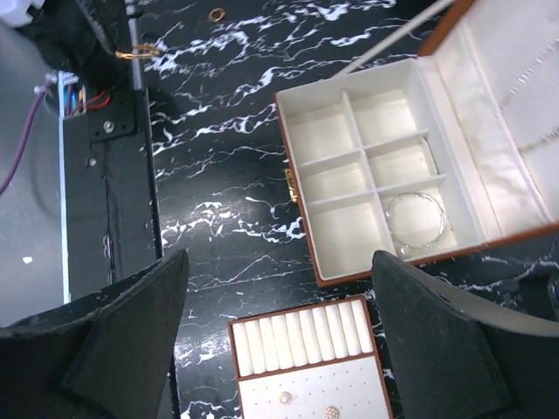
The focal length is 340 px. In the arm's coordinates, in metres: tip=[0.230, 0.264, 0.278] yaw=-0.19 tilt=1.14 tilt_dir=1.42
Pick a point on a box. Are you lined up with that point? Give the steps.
Box: at (422, 157)
Going straight down, the gripper lands at: (303, 289)
Error right in the image ≈ 0.150 m
Error up in the image ≈ 0.155 m
Image right, in the arm's axes = (cos(yaw), sin(yaw)) = (cos(-0.19), sin(-0.19)) = (0.982, -0.189)
Image up, in the arm's axes = (-sin(yaw), cos(yaw)) = (0.189, 0.982)
Move = error right × image right + error up × image up = 0.150 × (0.982, -0.189) + 0.155 × (0.189, 0.982) = (0.177, 0.124) m
Target = tip + move = (0.230, 0.264) + (0.177, 0.124) = (0.407, 0.388) m
Length of the move = √(0.177² + 0.124²) = 0.216 m
Lined up (within 0.02 m)? 0.216 ≥ 0.02, so no
